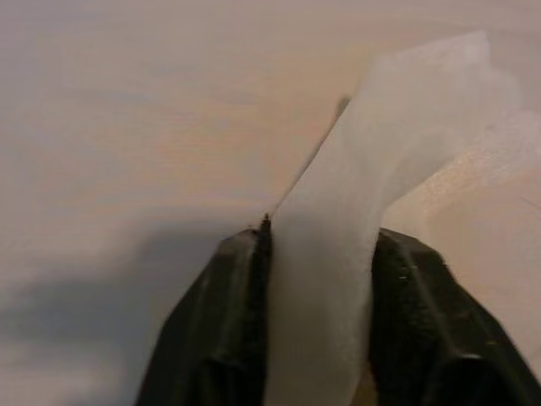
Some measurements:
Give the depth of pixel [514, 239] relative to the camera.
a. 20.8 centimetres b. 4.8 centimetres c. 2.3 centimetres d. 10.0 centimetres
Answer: d.
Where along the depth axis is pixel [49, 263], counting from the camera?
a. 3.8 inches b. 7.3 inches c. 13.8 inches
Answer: a.
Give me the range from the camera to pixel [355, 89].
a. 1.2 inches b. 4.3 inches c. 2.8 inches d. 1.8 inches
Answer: b.
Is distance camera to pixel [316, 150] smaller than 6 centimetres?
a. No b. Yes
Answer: a.
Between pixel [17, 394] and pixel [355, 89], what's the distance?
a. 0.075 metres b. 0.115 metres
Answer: b.
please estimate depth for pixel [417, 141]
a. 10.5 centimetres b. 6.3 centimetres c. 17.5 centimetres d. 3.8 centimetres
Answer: a.
